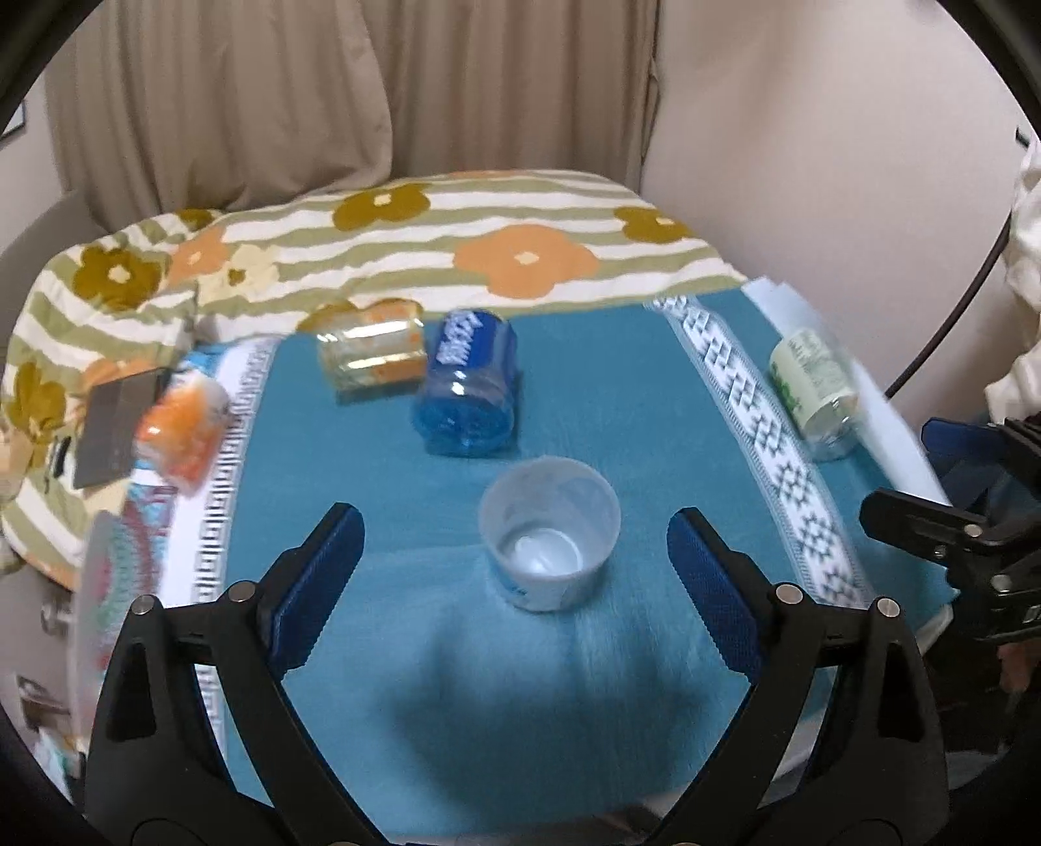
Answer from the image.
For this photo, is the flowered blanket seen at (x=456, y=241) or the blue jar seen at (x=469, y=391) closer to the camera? blue jar
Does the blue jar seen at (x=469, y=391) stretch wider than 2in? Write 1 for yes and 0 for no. 1
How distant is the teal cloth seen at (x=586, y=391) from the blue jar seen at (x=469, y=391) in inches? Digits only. 4.6
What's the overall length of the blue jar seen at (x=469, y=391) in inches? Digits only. 4.0
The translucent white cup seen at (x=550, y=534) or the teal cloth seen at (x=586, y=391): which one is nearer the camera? translucent white cup
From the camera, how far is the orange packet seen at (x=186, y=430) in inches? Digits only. 8.7
